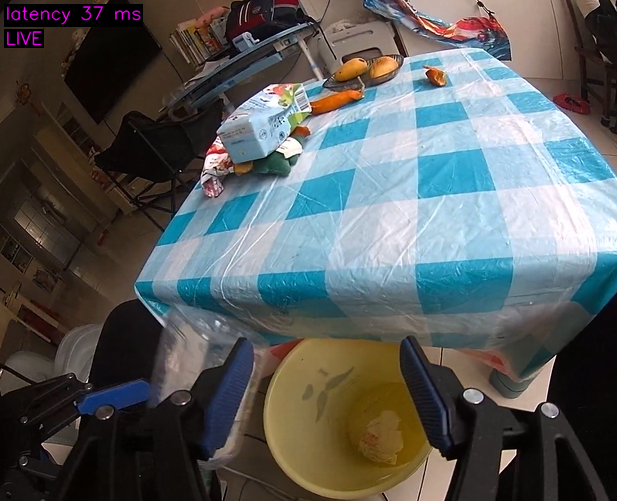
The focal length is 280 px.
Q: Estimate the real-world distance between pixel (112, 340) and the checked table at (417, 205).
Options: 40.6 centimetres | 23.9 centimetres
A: 40.6 centimetres
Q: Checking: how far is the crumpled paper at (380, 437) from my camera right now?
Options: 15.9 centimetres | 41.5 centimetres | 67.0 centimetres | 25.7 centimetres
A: 41.5 centimetres
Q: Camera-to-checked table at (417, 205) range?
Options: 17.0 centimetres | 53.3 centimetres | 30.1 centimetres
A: 17.0 centimetres
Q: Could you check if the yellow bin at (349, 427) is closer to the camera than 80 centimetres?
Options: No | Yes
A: Yes
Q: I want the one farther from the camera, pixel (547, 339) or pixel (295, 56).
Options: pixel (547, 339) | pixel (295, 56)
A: pixel (295, 56)
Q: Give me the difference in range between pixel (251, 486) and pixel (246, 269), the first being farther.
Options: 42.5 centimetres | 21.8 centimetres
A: 21.8 centimetres
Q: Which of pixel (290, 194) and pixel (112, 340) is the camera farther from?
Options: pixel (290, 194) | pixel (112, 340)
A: pixel (112, 340)
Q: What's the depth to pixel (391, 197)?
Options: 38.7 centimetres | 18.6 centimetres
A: 18.6 centimetres
